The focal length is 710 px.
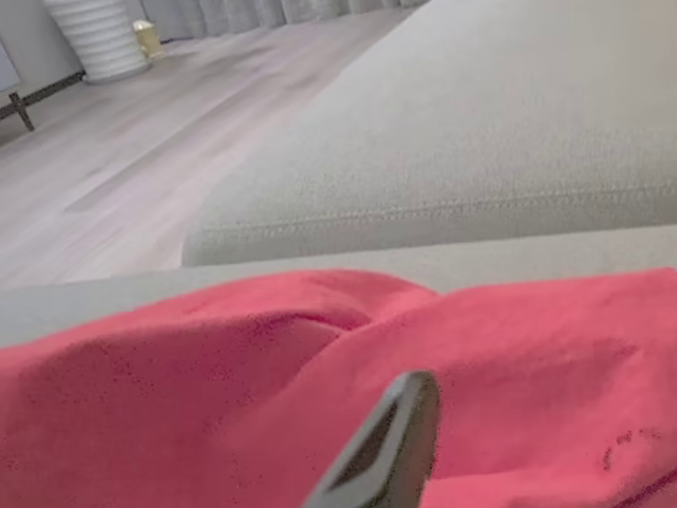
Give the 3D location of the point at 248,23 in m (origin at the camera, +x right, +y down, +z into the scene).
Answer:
(-0.433, -1.214, 4.243)

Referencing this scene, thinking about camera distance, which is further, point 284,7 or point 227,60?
point 284,7

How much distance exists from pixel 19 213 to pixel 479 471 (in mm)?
2145

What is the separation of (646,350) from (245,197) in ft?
1.82

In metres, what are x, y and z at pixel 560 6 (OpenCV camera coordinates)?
(0.320, -0.370, 1.043)

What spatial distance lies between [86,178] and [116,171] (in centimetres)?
7.9

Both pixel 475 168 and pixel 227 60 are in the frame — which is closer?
pixel 475 168

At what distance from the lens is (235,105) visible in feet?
8.82

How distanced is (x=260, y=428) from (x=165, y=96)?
301.7cm

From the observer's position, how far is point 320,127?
2.650 ft

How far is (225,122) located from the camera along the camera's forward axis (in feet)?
8.31

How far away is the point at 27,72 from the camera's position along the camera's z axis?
11.826 ft

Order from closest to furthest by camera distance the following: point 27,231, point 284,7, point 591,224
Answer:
point 591,224
point 27,231
point 284,7

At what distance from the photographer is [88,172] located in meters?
2.37

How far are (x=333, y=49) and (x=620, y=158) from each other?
2.79 metres

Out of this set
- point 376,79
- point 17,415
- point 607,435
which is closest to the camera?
point 607,435

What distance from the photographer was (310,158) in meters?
0.73

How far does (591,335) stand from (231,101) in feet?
8.72

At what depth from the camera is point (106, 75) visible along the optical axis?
12.261ft

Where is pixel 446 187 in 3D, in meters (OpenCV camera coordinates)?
(0.091, -0.058, 0.624)

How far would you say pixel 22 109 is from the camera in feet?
10.13

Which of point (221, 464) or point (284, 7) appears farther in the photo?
point (284, 7)

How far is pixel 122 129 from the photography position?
109.42 inches
